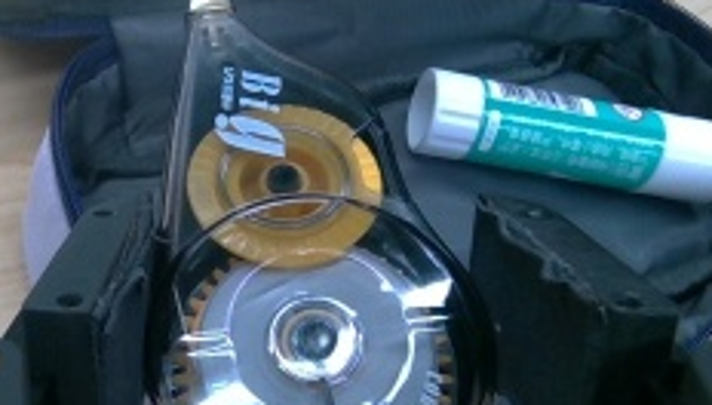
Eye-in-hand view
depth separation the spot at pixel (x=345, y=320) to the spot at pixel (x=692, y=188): 127 mm
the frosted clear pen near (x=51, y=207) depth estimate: Not found
